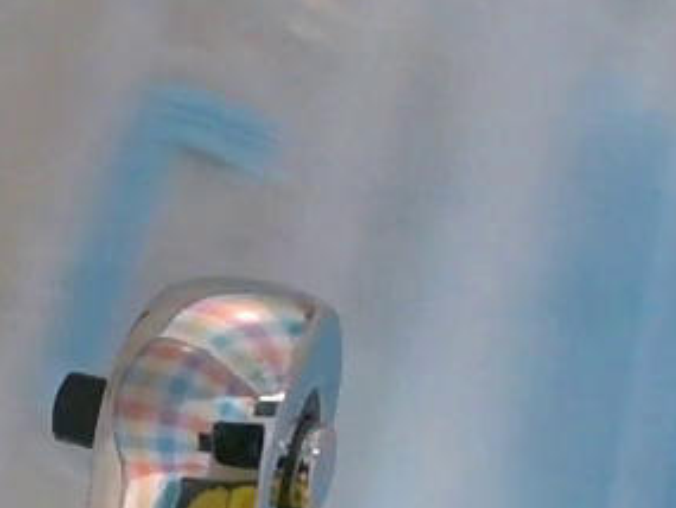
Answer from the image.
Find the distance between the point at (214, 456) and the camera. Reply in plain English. Relative to the camera, the point at (214, 456) sits at a depth of 80 millimeters.
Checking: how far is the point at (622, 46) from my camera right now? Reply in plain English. The point at (622, 46) lies at roughly 533 millimeters from the camera.
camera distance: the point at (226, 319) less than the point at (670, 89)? yes
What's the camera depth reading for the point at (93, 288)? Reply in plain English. The camera's distance to the point at (93, 288) comes out to 286 millimeters.
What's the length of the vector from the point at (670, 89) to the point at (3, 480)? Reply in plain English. The real-world distance between the point at (670, 89) and the point at (3, 480) is approximately 442 millimeters.
